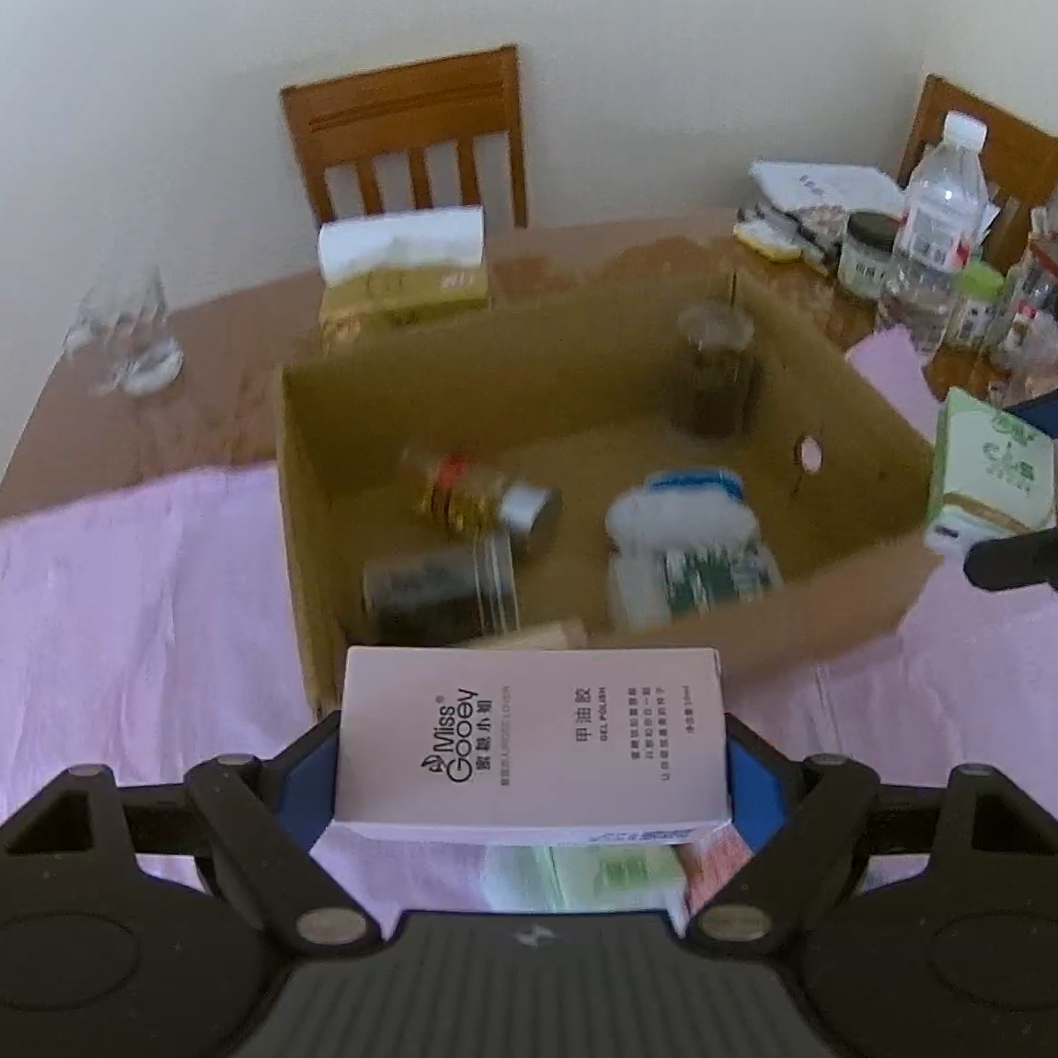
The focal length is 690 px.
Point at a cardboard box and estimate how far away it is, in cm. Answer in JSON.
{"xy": [462, 746], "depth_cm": 12.6}
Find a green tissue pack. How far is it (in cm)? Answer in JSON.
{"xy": [994, 464], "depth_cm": 18.7}
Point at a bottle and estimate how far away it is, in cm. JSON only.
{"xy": [937, 235], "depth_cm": 40.2}
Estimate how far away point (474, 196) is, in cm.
105.3
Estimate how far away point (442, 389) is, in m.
0.390
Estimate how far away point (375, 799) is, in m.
0.121
